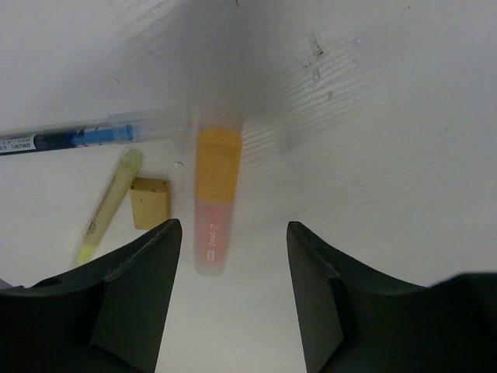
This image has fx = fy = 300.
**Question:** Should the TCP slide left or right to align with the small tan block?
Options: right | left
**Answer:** left

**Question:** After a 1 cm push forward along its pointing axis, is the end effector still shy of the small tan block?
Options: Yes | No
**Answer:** Yes

